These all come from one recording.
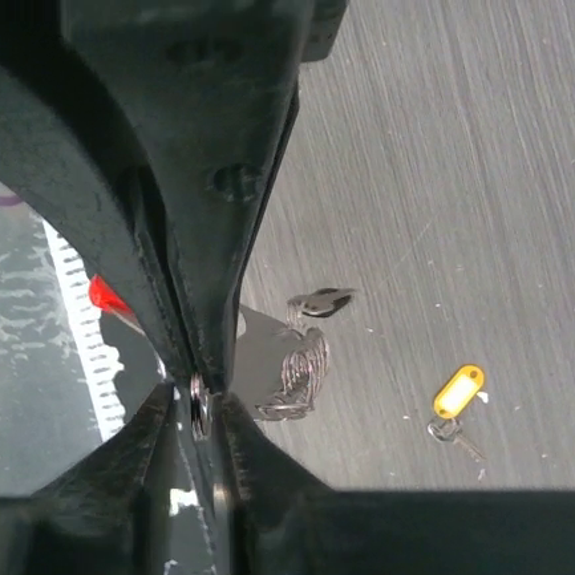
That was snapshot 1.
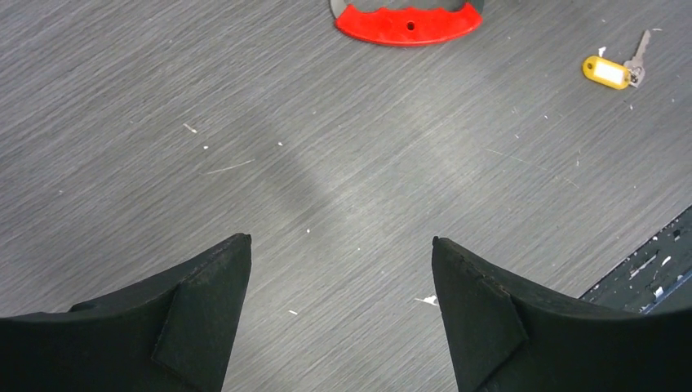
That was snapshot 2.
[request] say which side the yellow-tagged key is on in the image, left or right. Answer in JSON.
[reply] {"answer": "right"}
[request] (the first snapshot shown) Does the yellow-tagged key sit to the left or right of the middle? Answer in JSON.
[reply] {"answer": "right"}
